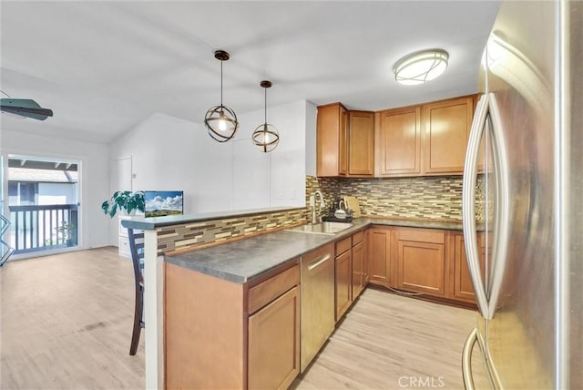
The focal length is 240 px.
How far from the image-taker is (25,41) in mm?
1897

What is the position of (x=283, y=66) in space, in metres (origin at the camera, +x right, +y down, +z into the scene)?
(-0.07, -1.16, 2.14)

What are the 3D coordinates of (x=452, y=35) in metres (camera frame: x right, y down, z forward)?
(1.15, -1.14, 1.68)

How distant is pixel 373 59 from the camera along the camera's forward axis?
6.62 feet

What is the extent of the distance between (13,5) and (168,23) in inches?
38.6

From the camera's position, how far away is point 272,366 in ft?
4.15

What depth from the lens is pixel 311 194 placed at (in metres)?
2.96

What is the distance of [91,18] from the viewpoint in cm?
163

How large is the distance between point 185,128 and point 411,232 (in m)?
4.13

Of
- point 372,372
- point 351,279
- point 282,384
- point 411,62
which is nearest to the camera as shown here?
point 282,384

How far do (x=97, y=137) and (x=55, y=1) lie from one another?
4758mm

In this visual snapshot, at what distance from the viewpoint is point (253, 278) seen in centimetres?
110

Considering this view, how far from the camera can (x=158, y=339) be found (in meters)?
1.34

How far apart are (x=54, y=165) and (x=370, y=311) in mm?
6698

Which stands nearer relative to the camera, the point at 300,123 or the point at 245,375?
the point at 245,375

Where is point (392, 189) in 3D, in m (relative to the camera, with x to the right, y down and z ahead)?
(1.45, -0.07, 3.38)

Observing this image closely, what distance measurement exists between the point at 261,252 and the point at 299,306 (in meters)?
0.42

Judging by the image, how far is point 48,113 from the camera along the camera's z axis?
8.80 ft

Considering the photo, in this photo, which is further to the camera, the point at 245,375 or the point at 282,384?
the point at 282,384

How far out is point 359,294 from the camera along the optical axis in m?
2.70

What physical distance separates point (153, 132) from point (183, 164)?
1151 millimetres

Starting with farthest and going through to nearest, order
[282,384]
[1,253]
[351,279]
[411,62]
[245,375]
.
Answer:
[1,253], [351,279], [411,62], [282,384], [245,375]

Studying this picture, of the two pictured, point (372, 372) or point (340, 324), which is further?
point (340, 324)
